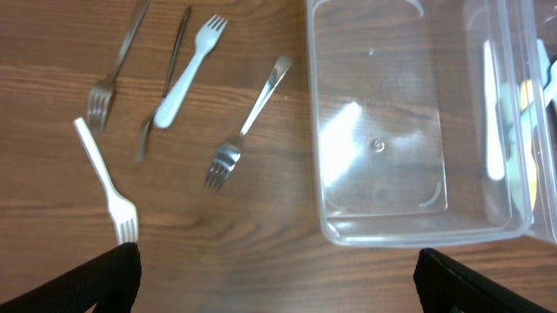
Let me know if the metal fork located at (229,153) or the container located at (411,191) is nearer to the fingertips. The metal fork — that one's closer.
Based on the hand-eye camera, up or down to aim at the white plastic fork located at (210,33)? Up, as the camera sees it.
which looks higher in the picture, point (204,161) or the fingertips Point (204,161) is higher in the picture.
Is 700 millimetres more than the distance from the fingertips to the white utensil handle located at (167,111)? Yep
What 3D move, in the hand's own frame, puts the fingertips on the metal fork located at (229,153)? In the end effector's own frame, reaching the metal fork located at (229,153) takes a move of 59 millimetres to the left, 72 millimetres down and 234 millimetres forward.
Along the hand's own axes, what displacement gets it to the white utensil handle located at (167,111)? Move the gripper 134 millimetres to the left, 27 millimetres down and 255 millimetres forward.
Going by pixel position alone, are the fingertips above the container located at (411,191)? Nope.
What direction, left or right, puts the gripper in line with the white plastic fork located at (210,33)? I'm going with left.
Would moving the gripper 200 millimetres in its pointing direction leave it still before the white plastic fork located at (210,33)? Yep
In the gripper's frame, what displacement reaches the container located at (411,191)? The TCP reaches the container located at (411,191) after a tool-frame translation of 160 millimetres to the right, 115 millimetres down and 218 millimetres forward.
